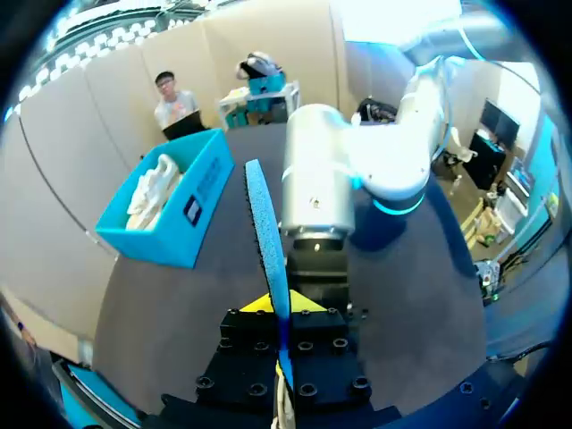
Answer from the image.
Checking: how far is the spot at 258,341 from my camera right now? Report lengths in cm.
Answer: It's roughly 7.3 centimeters from the lens.
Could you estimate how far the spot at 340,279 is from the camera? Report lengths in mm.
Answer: Around 186 millimeters.
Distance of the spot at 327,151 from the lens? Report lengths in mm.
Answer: 220 millimeters from the camera.
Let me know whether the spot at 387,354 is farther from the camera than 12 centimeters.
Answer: yes
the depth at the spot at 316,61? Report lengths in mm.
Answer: Depth: 1414 millimeters.
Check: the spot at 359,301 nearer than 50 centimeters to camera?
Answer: yes
